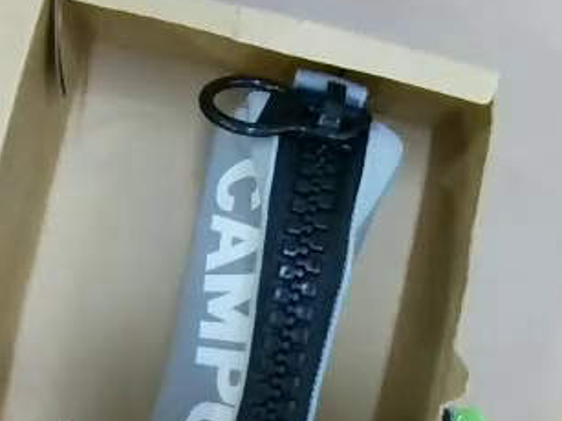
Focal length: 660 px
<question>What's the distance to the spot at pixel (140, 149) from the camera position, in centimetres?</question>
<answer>In camera coordinates, the spot at pixel (140, 149) has a depth of 30.4 cm.</answer>
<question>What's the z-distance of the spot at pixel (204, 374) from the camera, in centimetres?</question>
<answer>The depth at the spot at pixel (204, 374) is 26.6 cm.</answer>
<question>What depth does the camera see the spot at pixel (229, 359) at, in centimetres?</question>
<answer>Looking through the camera, the spot at pixel (229, 359) is about 26.2 cm away.</answer>
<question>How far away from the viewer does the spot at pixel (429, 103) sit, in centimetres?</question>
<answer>The spot at pixel (429, 103) sits 25.5 cm from the camera.</answer>
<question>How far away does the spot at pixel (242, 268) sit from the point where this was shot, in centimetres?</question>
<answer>The camera is separated from the spot at pixel (242, 268) by 25.9 cm.</answer>
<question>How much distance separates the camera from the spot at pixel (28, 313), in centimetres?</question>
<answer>The range from the camera to the spot at pixel (28, 313) is 29.6 cm.</answer>
